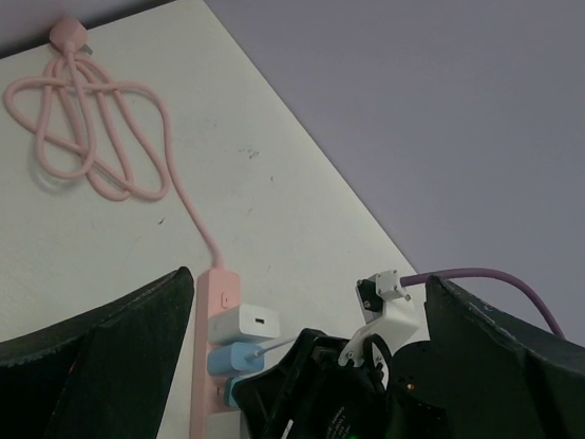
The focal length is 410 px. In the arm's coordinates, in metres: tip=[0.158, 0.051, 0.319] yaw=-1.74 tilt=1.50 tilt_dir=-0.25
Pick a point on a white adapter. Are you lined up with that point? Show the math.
White adapter: at (245, 323)
Going straight down, the gripper lands at: (15, 397)
Gap right in the image ≈ 0.149 m
Gap up in the image ≈ 0.086 m
Image right, in the arm's axes = (cos(yaw), sin(yaw)) = (cos(-1.74), sin(-1.74)) = (-0.168, -0.986)
Image up, in the arm's axes = (-sin(yaw), cos(yaw)) = (0.986, -0.168)
Move = gap right × image right + gap up × image up = 0.149 × (-0.168, -0.986) + 0.086 × (0.986, -0.168) = (0.060, -0.161) m
Goal = tip + move = (0.158, 0.051) + (0.060, -0.161) = (0.218, -0.110) m
Distance to move = √(0.060² + (-0.161)²) = 0.172 m
Lined up (within 0.02 m)? 0.172 ≥ 0.02, so no
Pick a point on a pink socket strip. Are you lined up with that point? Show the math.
Pink socket strip: at (216, 284)
Going straight down, the gripper lands at: (15, 397)
Gap right in the image ≈ 0.144 m
Gap up in the image ≈ 0.145 m
Image right, in the arm's axes = (cos(yaw), sin(yaw)) = (cos(-1.74), sin(-1.74)) = (-0.168, -0.986)
Image up, in the arm's axes = (-sin(yaw), cos(yaw)) = (0.986, -0.168)
Move = gap right × image right + gap up × image up = 0.144 × (-0.168, -0.986) + 0.145 × (0.986, -0.168) = (0.119, -0.166) m
Goal = tip + move = (0.158, 0.051) + (0.119, -0.166) = (0.277, -0.115) m
Distance to move = √(0.119² + (-0.166)²) = 0.204 m
Lined up (within 0.02 m)? 0.204 ≥ 0.02, so no
